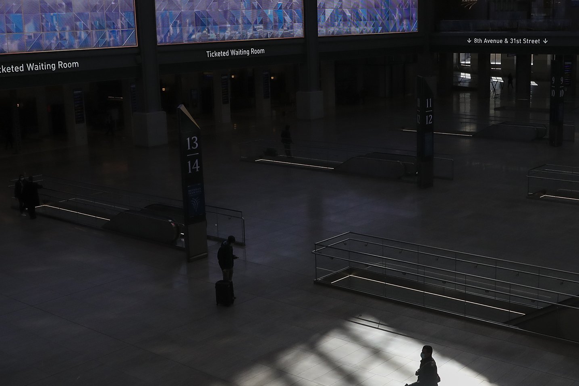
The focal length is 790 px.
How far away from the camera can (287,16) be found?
44.0 m

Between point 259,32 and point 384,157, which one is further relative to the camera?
point 259,32

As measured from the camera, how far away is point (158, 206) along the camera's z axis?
22305 mm

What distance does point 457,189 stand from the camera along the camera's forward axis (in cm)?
2627

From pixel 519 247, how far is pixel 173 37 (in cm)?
2378

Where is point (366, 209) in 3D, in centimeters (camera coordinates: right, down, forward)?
(228, 50, 2363)

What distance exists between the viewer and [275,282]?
1736cm

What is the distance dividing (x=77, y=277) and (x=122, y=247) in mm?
2542

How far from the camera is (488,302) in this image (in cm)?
1571

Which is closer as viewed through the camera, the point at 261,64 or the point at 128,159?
the point at 128,159

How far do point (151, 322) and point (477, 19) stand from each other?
49499 millimetres

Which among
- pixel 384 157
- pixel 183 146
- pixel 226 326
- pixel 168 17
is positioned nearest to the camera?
pixel 226 326

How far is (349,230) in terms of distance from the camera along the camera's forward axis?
21270mm

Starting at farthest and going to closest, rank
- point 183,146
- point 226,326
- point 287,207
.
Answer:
point 287,207 > point 183,146 > point 226,326

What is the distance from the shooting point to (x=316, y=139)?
3756 cm

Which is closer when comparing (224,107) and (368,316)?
(368,316)

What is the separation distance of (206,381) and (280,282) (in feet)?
16.5

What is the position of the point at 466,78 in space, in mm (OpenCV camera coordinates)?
(13785, -8921, 62653)

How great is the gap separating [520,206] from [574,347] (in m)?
10.8

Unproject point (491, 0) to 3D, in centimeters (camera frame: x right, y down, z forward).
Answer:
(509, -486, 2038)

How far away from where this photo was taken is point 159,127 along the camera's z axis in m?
37.4

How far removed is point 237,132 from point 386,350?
93.8 feet

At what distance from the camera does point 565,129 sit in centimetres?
3565
